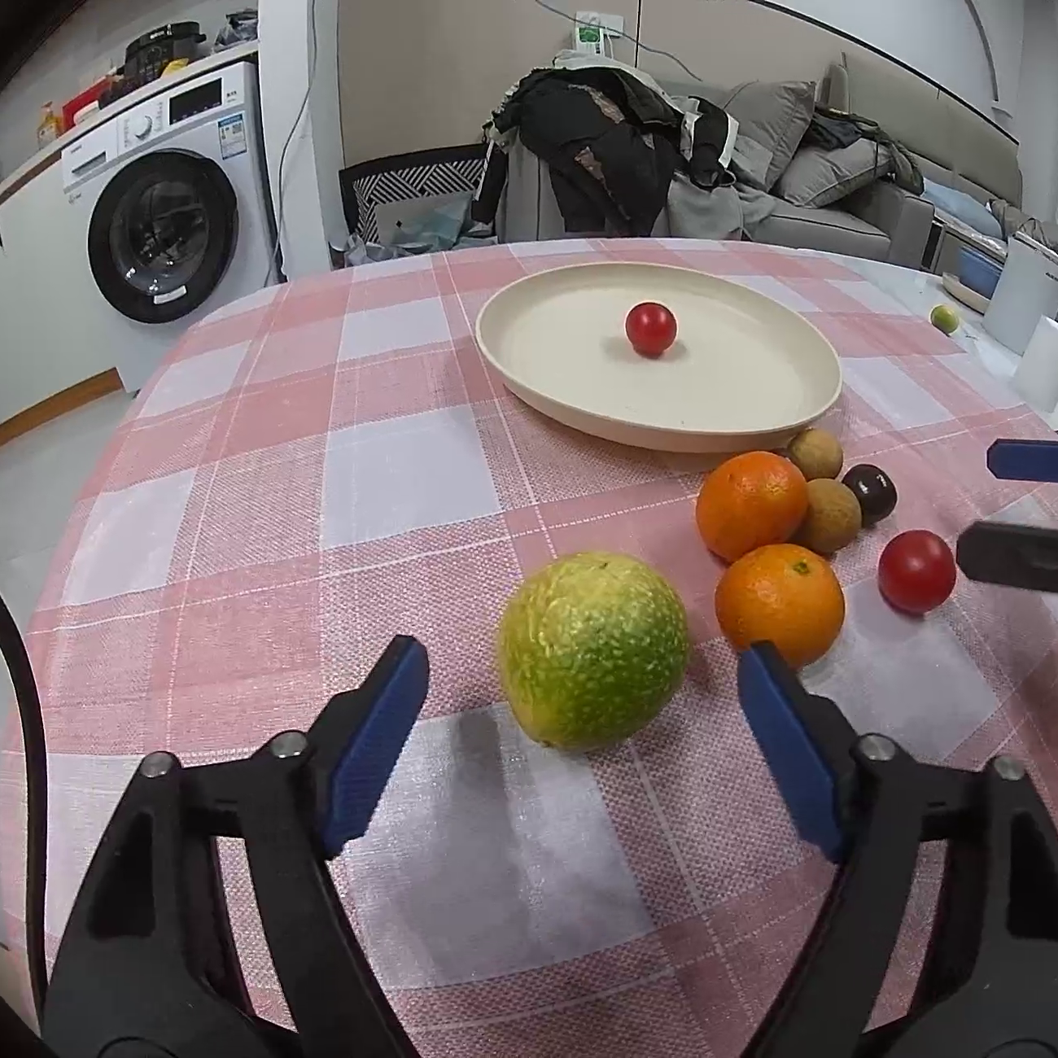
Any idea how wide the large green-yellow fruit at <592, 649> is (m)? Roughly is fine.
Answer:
It's about 0.06 meters across.
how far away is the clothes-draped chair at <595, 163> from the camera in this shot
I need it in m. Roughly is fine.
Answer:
About 0.91 meters from the camera.
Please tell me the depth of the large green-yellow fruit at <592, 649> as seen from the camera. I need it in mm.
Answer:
Looks like 129 millimeters.
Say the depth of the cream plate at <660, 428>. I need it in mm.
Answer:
About 222 millimeters.
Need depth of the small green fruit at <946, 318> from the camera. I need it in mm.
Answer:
Its depth is about 692 millimeters.
